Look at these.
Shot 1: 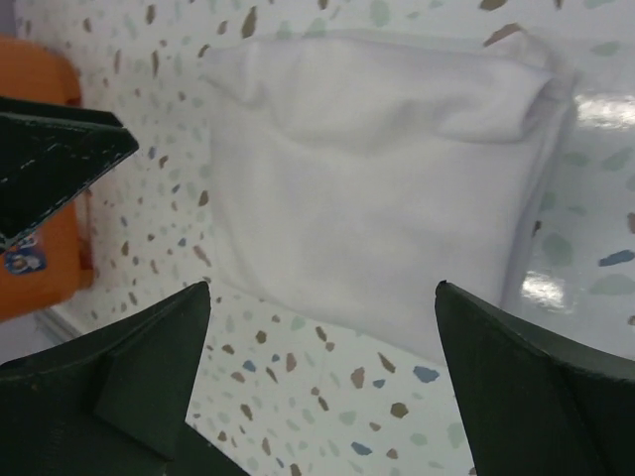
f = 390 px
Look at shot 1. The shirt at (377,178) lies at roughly 27.1 cm from the camera.
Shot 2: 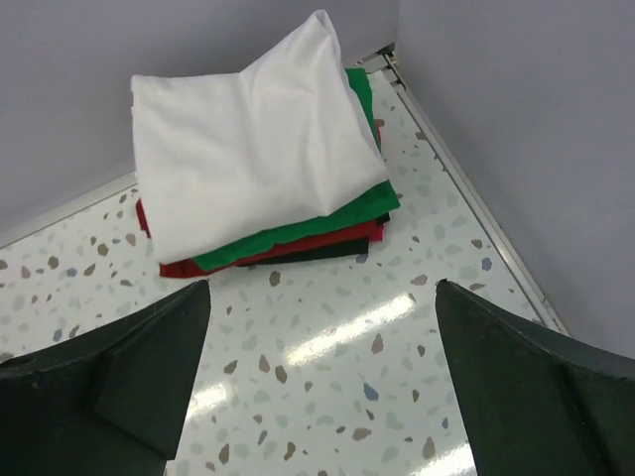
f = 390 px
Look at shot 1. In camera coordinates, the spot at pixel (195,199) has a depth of 39.4 cm.
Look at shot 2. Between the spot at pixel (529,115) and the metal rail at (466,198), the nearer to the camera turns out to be the spot at pixel (529,115).
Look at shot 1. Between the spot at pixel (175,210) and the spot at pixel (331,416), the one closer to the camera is the spot at pixel (331,416).
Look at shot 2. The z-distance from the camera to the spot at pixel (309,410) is 43.5 cm.
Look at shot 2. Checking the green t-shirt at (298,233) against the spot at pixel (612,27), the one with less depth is the spot at pixel (612,27).
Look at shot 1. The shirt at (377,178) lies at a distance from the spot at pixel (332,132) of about 4.9 cm.
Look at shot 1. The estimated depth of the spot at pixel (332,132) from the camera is 28.5 cm.
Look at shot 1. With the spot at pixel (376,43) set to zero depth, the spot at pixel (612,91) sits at -6.5 cm.
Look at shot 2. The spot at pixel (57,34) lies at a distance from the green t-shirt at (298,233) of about 29.1 cm.
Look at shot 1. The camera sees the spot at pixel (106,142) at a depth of 20.5 cm.
